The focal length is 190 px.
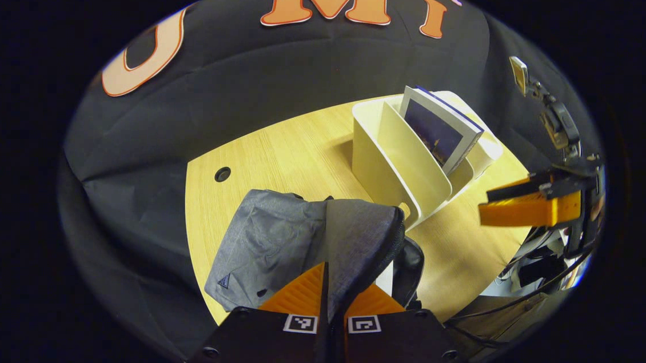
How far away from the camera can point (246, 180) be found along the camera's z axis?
1.531ft

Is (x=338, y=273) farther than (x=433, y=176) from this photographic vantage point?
No

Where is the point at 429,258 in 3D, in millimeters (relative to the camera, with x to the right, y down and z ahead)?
(219, 178, 300)

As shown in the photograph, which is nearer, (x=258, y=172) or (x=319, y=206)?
(x=319, y=206)

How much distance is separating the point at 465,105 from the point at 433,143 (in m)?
0.243

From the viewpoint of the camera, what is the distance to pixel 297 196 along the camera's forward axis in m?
0.414

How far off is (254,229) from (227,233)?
68 millimetres

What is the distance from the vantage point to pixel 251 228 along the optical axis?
0.342m

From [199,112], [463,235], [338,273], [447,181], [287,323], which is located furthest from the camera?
[199,112]

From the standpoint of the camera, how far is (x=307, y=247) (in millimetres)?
315

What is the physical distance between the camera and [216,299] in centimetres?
25.6

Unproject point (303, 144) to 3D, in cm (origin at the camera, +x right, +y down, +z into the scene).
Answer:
(-5.6, -12.2, 52.5)

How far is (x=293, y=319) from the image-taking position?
0.059 metres

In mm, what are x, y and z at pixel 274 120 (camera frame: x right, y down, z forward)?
(-167, -236, 578)

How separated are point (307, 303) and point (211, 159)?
620 millimetres

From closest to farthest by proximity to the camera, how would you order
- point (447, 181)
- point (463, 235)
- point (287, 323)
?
1. point (287, 323)
2. point (447, 181)
3. point (463, 235)

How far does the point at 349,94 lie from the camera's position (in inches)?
23.40

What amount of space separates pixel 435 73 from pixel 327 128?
21.64 inches

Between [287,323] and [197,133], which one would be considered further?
[197,133]

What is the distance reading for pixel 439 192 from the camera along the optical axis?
287 millimetres

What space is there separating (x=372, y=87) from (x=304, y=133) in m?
0.339

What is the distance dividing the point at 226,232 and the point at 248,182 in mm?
171

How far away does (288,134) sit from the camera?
22.23 inches
